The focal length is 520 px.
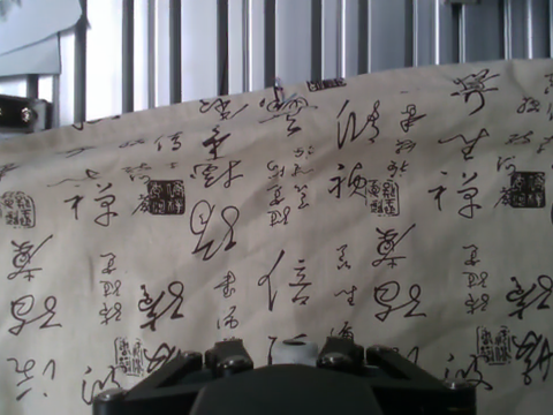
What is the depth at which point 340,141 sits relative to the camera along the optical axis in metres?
0.39

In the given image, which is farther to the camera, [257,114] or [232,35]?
[232,35]

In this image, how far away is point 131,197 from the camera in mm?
433

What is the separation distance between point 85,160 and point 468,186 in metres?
0.30

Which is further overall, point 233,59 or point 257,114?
point 233,59

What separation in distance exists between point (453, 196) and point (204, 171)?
0.21 meters

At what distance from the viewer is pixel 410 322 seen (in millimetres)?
427

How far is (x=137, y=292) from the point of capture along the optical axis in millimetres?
428

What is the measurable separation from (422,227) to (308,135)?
12.7 centimetres

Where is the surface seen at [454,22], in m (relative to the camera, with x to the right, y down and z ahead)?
(0.151, -0.157, 0.438)

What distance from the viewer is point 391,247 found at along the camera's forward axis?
0.43 meters

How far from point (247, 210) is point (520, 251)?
0.751ft

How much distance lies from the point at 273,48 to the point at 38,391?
1.118 ft

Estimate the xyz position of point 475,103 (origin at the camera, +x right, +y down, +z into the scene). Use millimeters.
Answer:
(152, -80, 394)

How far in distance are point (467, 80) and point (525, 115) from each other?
0.175 feet

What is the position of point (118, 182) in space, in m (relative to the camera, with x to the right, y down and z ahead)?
(-0.128, -0.020, 0.427)

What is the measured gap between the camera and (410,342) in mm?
427

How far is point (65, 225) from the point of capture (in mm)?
435

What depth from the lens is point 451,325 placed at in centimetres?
42.6

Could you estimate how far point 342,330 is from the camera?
43.0 cm
